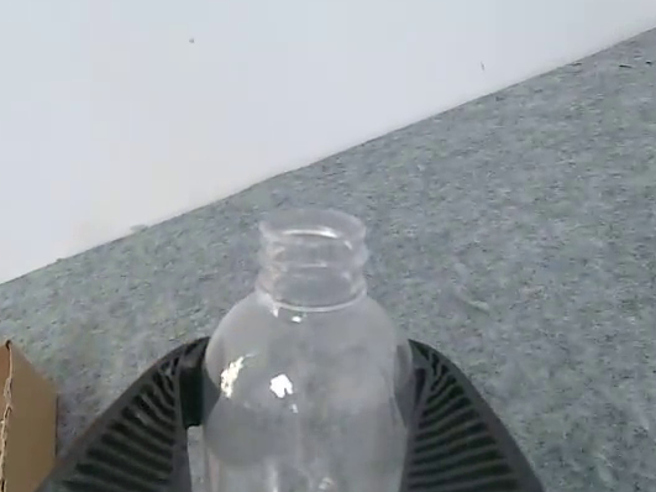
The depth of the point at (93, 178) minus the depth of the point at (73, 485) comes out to 35.2 cm.
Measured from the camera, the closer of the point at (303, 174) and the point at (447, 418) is the point at (447, 418).
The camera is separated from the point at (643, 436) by 24.7 cm.
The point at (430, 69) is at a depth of 47.1 cm.
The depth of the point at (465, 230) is 37.3 cm.
